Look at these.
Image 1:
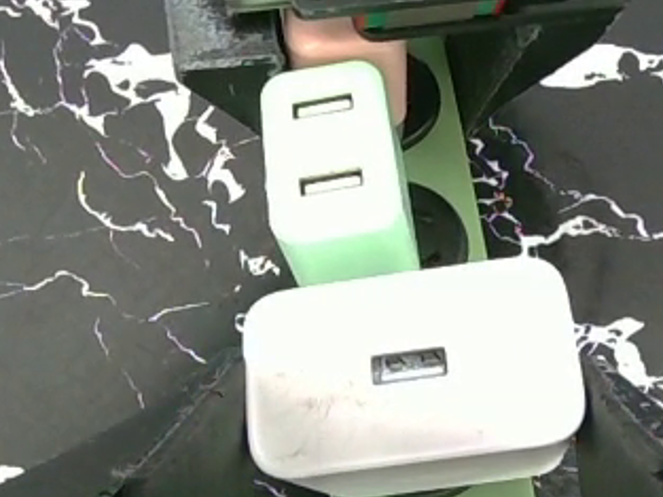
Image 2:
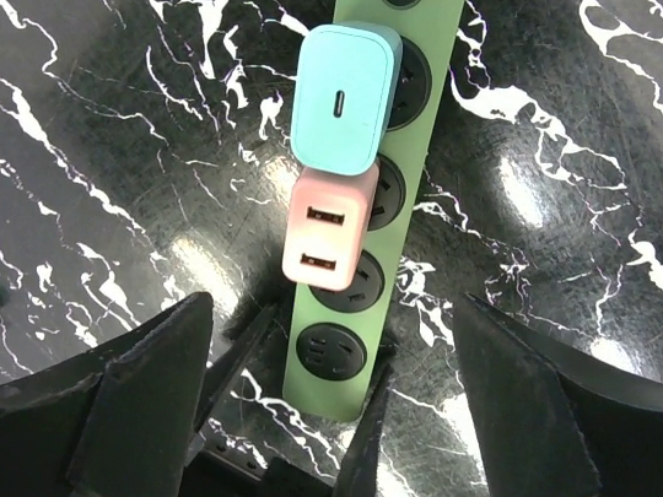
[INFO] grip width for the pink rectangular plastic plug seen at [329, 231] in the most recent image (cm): 2.7
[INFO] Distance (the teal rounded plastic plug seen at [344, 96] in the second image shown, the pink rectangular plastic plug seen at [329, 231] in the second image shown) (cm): 4.5
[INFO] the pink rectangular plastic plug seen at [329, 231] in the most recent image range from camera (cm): 16.2
